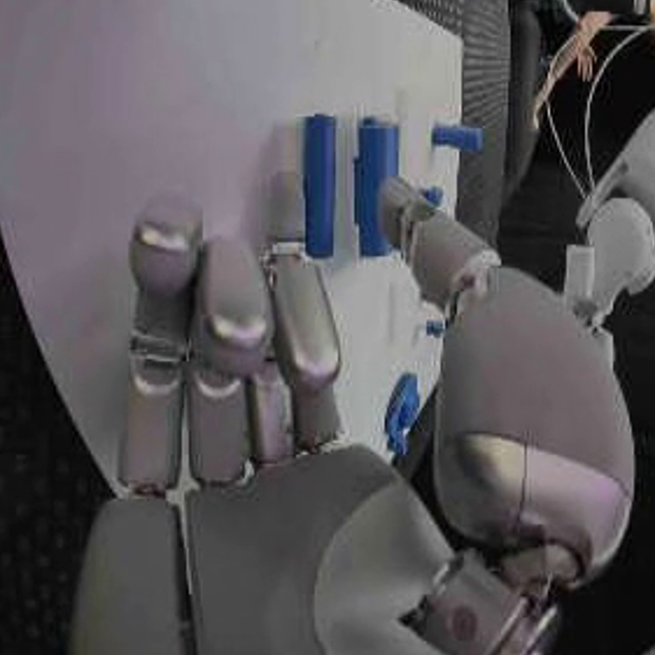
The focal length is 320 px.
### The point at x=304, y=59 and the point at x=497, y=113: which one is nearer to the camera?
point at x=304, y=59

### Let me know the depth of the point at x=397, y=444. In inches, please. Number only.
13.0

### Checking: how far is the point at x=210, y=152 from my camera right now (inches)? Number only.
4.2

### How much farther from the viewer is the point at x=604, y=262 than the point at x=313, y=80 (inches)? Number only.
4.9

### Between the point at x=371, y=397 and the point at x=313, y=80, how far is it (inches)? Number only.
8.2

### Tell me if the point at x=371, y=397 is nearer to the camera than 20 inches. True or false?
true

